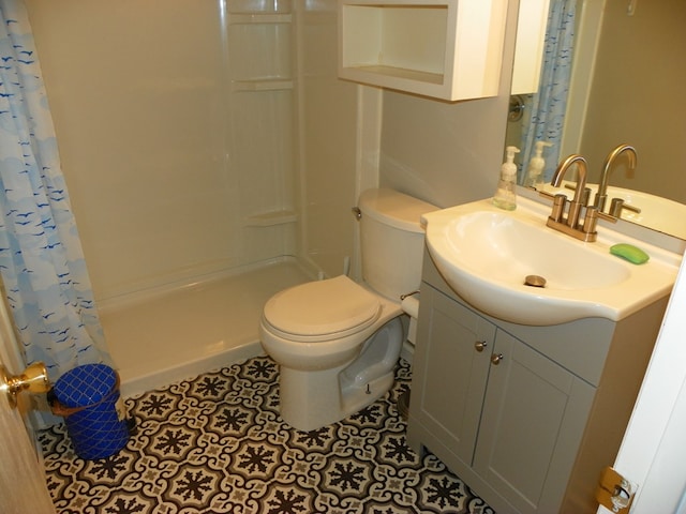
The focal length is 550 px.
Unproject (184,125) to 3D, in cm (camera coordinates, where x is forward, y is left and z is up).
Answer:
(268, 78, 64)

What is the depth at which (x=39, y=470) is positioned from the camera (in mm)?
1082

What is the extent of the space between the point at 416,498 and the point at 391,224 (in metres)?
0.92

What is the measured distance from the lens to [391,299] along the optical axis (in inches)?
82.0

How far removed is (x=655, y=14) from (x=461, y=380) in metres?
1.08

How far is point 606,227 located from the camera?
148 centimetres

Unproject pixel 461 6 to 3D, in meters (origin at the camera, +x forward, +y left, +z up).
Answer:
(1.50, -0.32, 0.69)

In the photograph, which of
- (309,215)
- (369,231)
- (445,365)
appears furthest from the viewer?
(309,215)

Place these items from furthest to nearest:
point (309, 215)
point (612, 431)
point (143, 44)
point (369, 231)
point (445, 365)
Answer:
point (309, 215) > point (143, 44) > point (369, 231) > point (445, 365) > point (612, 431)

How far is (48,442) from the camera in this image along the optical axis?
201cm

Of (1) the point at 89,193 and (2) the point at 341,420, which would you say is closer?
(2) the point at 341,420

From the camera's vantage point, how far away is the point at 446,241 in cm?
146

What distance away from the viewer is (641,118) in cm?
137

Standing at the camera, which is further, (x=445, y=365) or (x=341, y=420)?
(x=341, y=420)

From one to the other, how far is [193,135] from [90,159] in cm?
49

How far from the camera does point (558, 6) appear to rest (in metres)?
1.51

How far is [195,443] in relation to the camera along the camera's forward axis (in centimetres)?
201

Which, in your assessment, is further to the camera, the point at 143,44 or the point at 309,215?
the point at 309,215

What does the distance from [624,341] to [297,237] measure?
7.02ft

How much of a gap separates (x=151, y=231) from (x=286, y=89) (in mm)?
1007

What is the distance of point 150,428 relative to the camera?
2.08 m

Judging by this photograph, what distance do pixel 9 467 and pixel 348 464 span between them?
4.28 feet

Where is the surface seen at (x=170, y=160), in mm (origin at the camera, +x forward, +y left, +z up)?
(2709, 851, 480)
